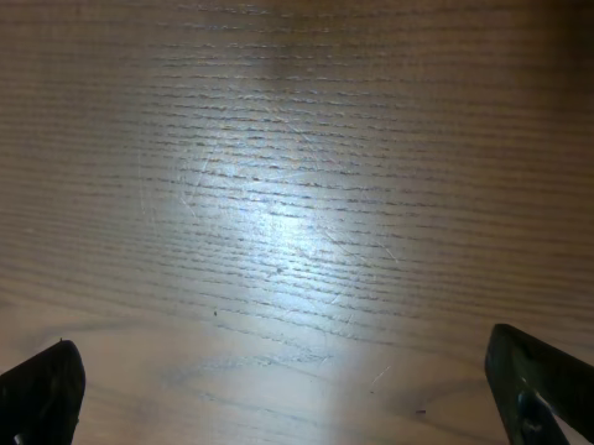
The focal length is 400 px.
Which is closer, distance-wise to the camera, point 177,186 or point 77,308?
point 177,186

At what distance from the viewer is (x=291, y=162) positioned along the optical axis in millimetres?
160

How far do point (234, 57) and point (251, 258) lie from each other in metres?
0.088

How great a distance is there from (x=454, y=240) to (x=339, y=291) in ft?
0.182

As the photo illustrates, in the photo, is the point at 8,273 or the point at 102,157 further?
the point at 8,273

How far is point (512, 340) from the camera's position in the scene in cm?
8.7

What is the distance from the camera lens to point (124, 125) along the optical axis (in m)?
0.161

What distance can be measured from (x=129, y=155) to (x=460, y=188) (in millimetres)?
136

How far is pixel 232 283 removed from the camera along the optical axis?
0.644 ft

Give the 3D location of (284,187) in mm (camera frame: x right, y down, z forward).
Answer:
(-6, -15, 166)

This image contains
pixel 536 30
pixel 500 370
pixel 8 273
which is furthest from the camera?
pixel 8 273

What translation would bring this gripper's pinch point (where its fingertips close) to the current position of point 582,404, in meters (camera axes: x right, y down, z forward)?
(0.052, -0.005, -0.027)

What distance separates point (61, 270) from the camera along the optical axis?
20.8 centimetres

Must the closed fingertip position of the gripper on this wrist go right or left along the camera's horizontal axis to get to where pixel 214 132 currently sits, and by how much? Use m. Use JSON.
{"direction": "left", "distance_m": 0.027}

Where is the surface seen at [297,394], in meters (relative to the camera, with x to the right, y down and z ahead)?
(0.000, 0.100, 0.233)

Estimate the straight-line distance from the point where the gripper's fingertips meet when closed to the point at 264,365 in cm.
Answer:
13.7

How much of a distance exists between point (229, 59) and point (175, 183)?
0.058m

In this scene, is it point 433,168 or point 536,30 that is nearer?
point 536,30

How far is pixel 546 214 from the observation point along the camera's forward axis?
0.519ft

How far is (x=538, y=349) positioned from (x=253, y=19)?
126 millimetres

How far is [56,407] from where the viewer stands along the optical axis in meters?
0.080

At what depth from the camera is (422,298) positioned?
186mm

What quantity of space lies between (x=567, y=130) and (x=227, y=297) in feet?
0.516

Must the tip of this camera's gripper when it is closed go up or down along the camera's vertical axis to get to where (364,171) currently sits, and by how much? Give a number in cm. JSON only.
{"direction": "up", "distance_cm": 5.4}

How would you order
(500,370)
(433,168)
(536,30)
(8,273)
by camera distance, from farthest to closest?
(8,273) > (433,168) > (536,30) > (500,370)

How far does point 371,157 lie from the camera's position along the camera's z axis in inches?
6.12

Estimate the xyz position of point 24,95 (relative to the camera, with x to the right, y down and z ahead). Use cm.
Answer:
(-11.4, -5.3, 16.0)
